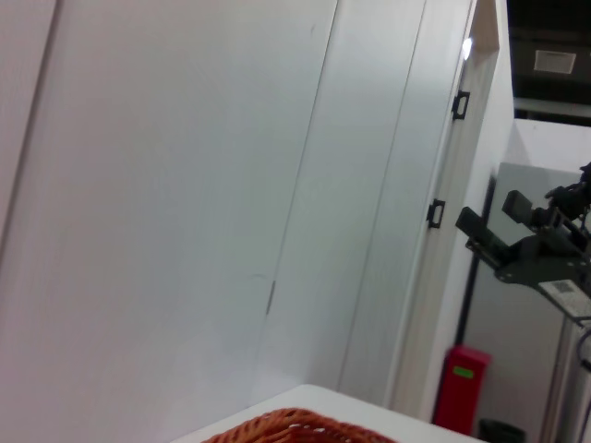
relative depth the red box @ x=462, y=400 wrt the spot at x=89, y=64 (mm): 1183
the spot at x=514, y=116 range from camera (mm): 1817
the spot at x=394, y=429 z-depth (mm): 727
